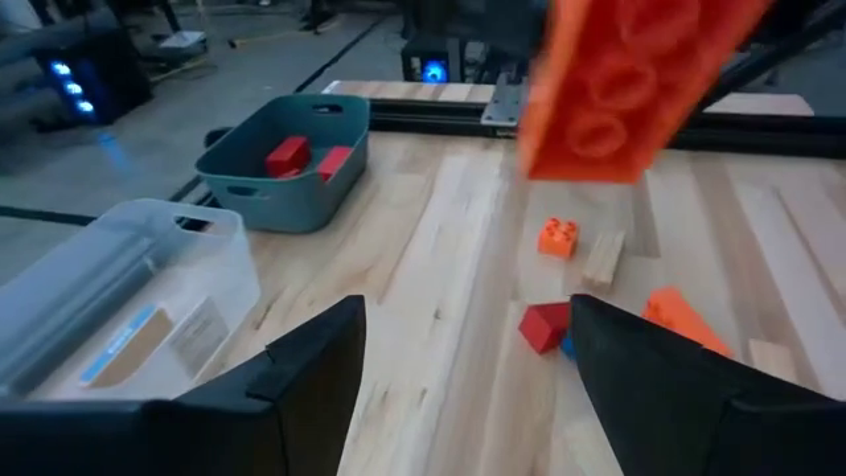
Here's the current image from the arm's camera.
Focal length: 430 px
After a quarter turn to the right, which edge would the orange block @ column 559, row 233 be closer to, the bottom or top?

bottom

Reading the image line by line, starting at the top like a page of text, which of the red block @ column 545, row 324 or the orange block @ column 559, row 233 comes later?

the red block

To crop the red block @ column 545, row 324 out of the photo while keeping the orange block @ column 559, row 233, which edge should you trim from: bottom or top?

bottom

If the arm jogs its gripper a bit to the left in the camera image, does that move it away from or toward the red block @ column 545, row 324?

away from

